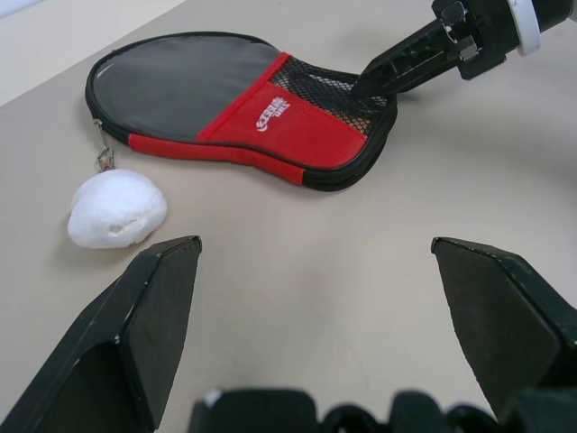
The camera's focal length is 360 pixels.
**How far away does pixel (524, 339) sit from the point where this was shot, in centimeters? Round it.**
6 cm

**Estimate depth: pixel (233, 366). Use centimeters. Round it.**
18 cm

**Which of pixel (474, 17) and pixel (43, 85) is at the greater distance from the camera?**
Pixel (43, 85)

